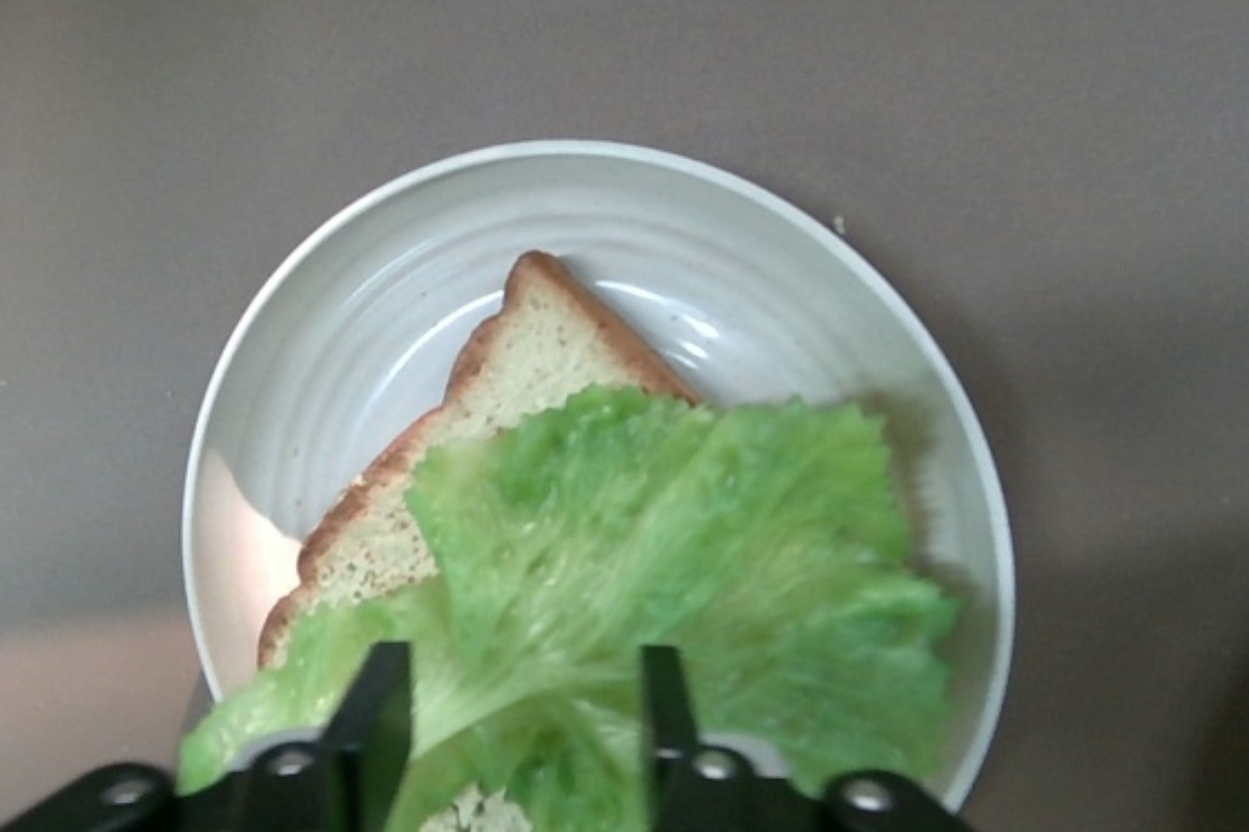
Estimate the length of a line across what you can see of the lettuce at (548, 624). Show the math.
Physical span ≈ 13.4 cm
Endpoints: (310, 611), (934, 646)
Apparent span = √((934 - 310)² + (646 - 611)²) = 625 px
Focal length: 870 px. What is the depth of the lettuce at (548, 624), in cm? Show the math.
Depth = focal length × physical span / apparent span = 870 × 13.4 / 625 = 18.7 cm
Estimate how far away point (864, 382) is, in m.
0.188
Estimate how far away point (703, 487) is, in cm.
17.0
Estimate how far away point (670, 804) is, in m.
0.107
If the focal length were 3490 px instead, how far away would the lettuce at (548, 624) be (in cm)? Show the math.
Depth = focal length × physical span / apparent span = 3490 × 13.4 / 625 = 74.8 cm
